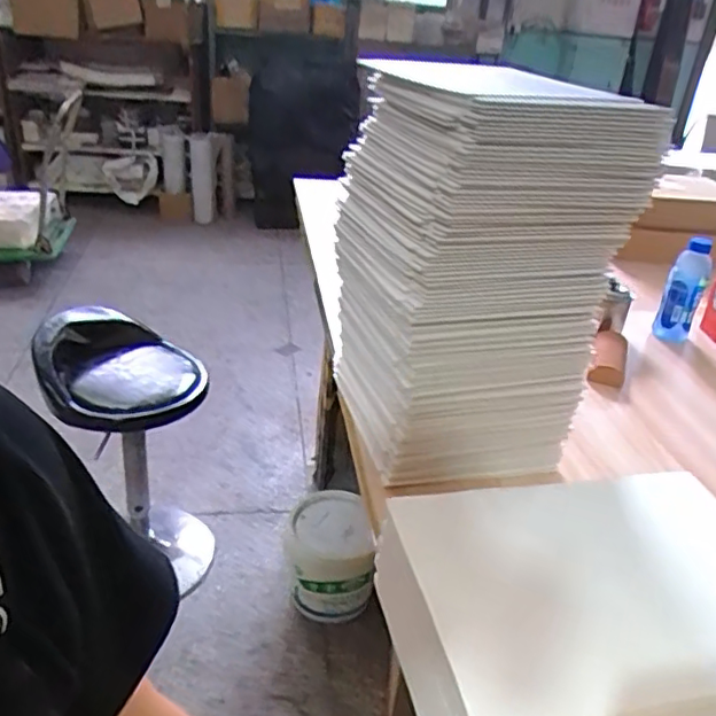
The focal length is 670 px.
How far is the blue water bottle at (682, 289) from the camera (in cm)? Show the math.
Opposite edges: (704, 236), (665, 342)
Real size ≈ 22.1 cm
Apparent size = √((704 - 665)² + (342 - 236)²) = 113 px
Depth = focal length × real size / apparent size = 670 × 22.1 / 113 = 131.0 cm
